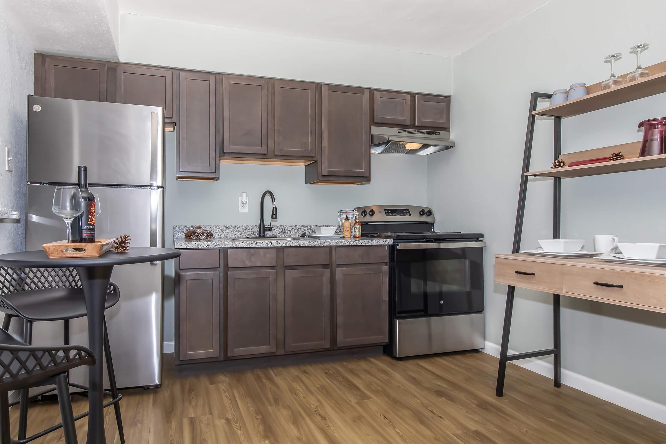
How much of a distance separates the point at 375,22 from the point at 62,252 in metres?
2.62

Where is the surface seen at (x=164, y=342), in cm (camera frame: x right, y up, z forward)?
(-131, -94, 329)

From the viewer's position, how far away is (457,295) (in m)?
3.26

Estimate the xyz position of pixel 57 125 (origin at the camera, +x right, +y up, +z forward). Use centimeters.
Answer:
(-154, 54, 236)

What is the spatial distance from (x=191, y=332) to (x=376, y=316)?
51.4 inches

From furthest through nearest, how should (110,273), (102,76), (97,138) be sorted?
(102,76), (97,138), (110,273)

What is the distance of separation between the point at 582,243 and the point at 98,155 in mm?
2680

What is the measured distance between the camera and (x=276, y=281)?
292 centimetres

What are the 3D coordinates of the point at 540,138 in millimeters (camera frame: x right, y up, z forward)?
(1382, 556, 2814)

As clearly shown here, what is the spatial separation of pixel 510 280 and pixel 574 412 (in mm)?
753

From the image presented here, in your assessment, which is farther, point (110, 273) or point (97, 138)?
point (97, 138)

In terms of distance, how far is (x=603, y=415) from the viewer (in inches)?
86.5

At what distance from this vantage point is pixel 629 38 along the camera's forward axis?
2.27 m

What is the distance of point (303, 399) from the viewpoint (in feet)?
7.87

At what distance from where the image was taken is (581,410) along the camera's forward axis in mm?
2260

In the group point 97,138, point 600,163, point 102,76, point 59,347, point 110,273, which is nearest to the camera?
point 59,347

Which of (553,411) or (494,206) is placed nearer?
(553,411)

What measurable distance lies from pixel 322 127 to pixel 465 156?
124 cm

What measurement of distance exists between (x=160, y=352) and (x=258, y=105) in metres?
1.83

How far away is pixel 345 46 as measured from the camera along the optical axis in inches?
137

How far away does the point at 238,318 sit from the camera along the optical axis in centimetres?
283

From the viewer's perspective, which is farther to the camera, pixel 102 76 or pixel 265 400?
pixel 102 76

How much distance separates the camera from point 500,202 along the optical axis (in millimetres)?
3160
